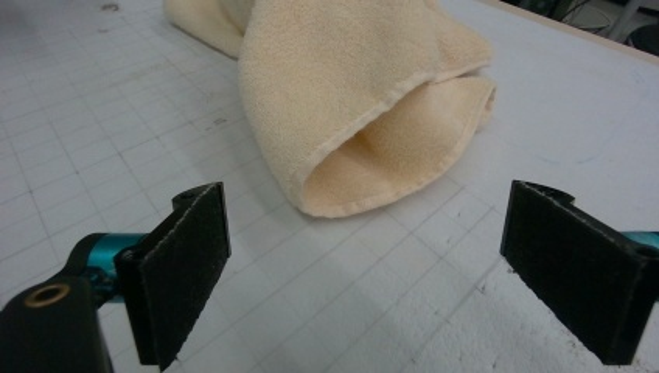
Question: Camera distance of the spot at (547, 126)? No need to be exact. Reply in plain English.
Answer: Its depth is about 24 cm.

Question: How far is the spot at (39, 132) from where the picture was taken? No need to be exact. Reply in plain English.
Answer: Estimated at 22 cm.

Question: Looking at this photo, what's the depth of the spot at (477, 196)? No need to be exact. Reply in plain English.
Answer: 19 cm, roughly.

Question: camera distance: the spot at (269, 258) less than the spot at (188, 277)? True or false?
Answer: false

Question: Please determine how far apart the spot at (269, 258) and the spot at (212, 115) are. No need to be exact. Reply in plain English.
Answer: I get 12 cm.

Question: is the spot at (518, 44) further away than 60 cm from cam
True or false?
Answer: false

